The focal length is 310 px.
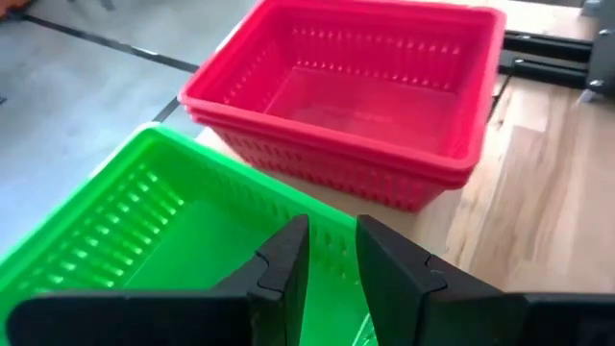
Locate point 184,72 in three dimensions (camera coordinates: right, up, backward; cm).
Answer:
(-81.2, 66.8, -200.3)

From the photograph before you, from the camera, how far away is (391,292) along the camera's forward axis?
0.246 feet

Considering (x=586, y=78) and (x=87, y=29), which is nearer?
(x=586, y=78)

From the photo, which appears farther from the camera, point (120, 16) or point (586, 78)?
point (120, 16)

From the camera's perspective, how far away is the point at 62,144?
1805mm

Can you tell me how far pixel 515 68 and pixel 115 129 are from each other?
6.501 ft

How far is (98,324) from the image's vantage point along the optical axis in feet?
0.11

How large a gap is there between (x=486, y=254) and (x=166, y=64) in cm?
225.9

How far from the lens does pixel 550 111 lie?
0.39 metres

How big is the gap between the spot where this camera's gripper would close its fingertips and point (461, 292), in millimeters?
55

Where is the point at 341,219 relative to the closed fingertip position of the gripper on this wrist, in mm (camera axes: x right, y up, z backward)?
(3, 1, -17)

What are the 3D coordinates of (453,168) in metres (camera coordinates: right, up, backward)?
(0.059, 0.003, -0.127)

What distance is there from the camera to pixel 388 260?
7.6cm

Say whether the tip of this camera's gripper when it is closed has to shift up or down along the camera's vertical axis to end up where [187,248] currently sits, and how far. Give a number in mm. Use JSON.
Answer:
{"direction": "down", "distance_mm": 25}

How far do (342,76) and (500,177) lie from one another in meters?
0.23

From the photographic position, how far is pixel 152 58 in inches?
84.95

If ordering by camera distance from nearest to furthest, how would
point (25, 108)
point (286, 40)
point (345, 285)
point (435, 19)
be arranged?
point (345, 285), point (435, 19), point (286, 40), point (25, 108)

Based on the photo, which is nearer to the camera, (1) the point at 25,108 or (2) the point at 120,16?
(1) the point at 25,108

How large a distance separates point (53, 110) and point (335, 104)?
2.46m

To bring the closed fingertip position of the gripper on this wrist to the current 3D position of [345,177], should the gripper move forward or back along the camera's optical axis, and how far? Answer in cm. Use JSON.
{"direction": "forward", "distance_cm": 6.9}

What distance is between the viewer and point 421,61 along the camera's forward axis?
8.79 inches

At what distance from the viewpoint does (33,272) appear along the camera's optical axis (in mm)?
147

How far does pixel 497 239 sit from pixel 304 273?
0.30 m

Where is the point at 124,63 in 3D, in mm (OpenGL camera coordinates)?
(-1304, 787, -2170)

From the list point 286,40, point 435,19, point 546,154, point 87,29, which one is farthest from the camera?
point 87,29

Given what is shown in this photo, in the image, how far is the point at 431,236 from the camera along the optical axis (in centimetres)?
17.9

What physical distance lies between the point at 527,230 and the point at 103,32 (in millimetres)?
3090
